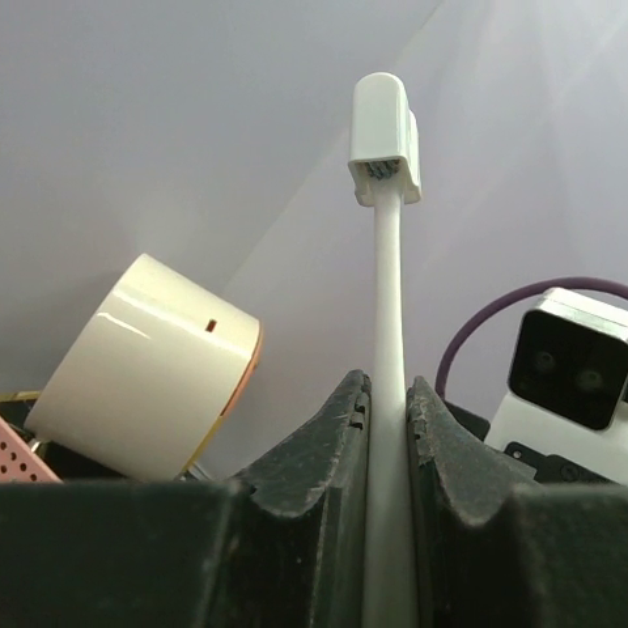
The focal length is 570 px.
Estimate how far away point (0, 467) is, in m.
0.524
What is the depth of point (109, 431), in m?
0.604
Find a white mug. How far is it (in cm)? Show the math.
Location: (139, 395)
Edge pixels: (99, 461), (203, 289)
Apparent size = √((203 - 99)² + (461 - 289)²) = 201 px
True size ≈ 22.6 cm
Distance = focal length × true size / apparent size = 570 × 22.6 / 201 = 64.1 cm
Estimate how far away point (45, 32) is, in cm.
48.2
